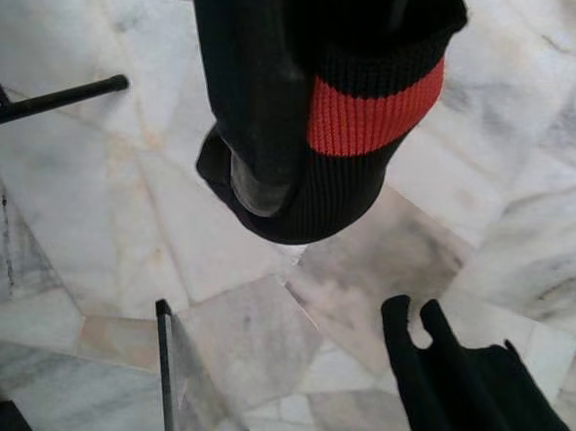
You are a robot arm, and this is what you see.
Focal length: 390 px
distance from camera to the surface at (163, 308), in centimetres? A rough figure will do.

The surface at (163, 308) appears at a camera distance of 79 centimetres.

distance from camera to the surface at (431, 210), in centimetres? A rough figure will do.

The surface at (431, 210) appears at a camera distance of 74 centimetres.

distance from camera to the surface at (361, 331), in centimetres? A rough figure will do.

The surface at (361, 331) appears at a camera distance of 84 centimetres.

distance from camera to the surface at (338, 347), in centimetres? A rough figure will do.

The surface at (338, 347) appears at a camera distance of 85 centimetres.

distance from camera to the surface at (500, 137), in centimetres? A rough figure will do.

The surface at (500, 137) appears at a camera distance of 69 centimetres.

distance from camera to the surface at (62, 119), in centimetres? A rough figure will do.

The surface at (62, 119) appears at a camera distance of 67 centimetres.

